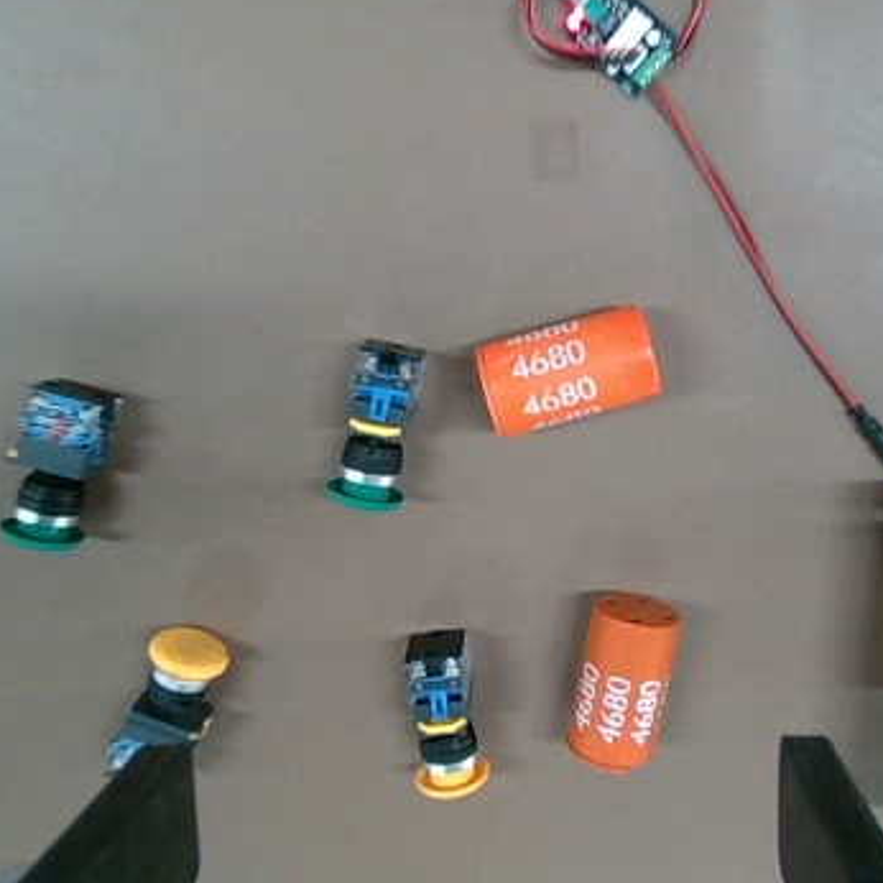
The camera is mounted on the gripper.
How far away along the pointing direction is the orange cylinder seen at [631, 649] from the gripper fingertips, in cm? 31.4 cm
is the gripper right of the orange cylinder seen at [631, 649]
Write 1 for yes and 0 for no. 0
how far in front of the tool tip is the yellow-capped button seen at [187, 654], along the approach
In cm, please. 32.1 cm
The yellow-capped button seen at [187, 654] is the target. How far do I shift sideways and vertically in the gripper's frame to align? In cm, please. left: 17.5 cm, then down: 10.1 cm
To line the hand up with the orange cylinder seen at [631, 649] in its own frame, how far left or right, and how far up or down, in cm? right: 4.6 cm, then down: 9.5 cm
